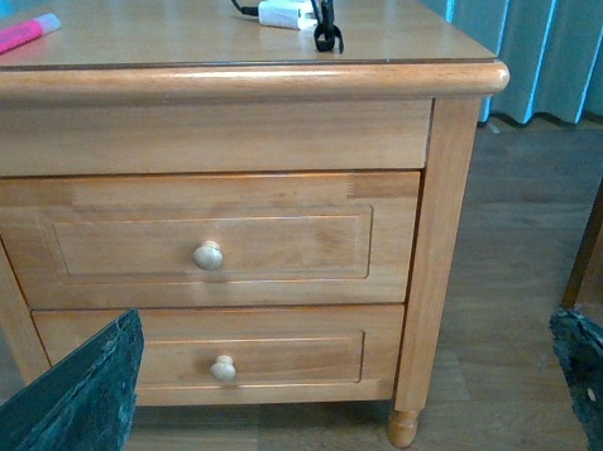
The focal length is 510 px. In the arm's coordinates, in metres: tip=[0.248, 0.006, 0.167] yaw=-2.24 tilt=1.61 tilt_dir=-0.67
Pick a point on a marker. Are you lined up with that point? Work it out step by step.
Marker: pixel (12, 38)
Going straight down, the gripper lands: below the image
Error right in the image ≈ -0.252 m
Error up in the image ≈ 0.362 m
Image right, in the arm's axes = (cos(yaw), sin(yaw)) = (cos(-2.24), sin(-2.24)) = (-0.620, -0.784)
Image up, in the arm's axes = (-sin(yaw), cos(yaw)) = (0.784, -0.620)
Move = error right × image right + error up × image up = -0.252 × (-0.620, -0.784) + 0.362 × (0.784, -0.620) = (0.440, -0.027) m
New position = tip + move = (0.248, 0.006) + (0.440, -0.027) = (0.688, -0.021) m
Distance to move = √(0.440² + (-0.027)²) = 0.441 m
Lined up (within 0.02 m)? 0.441 ≥ 0.02, so no
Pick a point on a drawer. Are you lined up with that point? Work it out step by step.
Drawer: pixel (123, 243)
Going straight down, the gripper lands: below the image
Error right in the image ≈ -0.172 m
Error up in the image ≈ 0.305 m
Image right, in the arm's axes = (cos(yaw), sin(yaw)) = (cos(-2.24), sin(-2.24)) = (-0.620, -0.784)
Image up, in the arm's axes = (-sin(yaw), cos(yaw)) = (0.784, -0.620)
Move = error right × image right + error up × image up = -0.172 × (-0.620, -0.784) + 0.305 × (0.784, -0.620) = (0.346, -0.054) m
New position = tip + move = (0.248, 0.006) + (0.346, -0.054) = (0.594, -0.048) m
Distance to move = √(0.346² + (-0.054)²) = 0.350 m
Lined up (within 0.02 m)? 0.350 ≥ 0.02, so no
